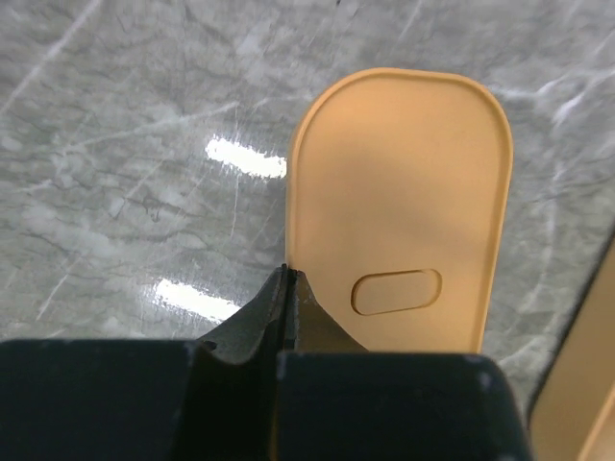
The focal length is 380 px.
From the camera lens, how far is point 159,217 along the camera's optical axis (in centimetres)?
19.9

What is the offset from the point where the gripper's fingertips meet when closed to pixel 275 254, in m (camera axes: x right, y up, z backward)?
(-0.011, 0.006, -0.054)

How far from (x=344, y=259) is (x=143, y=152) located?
118 millimetres

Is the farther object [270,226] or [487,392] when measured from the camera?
[270,226]

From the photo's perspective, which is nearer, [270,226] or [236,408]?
[236,408]

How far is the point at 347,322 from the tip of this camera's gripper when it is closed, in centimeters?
4.6

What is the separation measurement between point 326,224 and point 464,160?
0.244 feet

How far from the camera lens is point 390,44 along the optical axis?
19.2 cm

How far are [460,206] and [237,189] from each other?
11.3 cm

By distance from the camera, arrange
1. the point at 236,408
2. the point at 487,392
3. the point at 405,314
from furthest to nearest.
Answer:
the point at 405,314 → the point at 236,408 → the point at 487,392

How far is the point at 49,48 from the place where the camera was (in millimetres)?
187

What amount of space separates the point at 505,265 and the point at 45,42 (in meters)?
0.268

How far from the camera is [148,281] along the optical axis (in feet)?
0.665

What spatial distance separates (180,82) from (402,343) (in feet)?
0.570

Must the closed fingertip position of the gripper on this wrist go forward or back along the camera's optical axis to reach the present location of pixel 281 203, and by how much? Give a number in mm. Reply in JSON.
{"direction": "forward", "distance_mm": 50}

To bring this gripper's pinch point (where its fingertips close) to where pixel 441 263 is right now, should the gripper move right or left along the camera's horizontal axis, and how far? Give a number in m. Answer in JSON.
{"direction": "right", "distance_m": 0.073}

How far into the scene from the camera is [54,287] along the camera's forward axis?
0.202 m

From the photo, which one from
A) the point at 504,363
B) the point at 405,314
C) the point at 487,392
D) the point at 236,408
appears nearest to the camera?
the point at 487,392

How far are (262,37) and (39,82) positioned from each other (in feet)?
0.379

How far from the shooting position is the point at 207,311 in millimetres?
206

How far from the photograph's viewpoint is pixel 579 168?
0.202 m

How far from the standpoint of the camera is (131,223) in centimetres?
19.9

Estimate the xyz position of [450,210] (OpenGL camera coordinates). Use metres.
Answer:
(0.070, 0.011, -0.182)

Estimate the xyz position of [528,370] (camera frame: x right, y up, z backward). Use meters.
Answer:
(0.129, -0.079, -0.215)

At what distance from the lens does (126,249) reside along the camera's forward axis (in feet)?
0.657

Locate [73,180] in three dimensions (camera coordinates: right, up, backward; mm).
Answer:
(-122, 28, -195)

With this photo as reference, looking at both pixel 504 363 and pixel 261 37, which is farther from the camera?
pixel 504 363
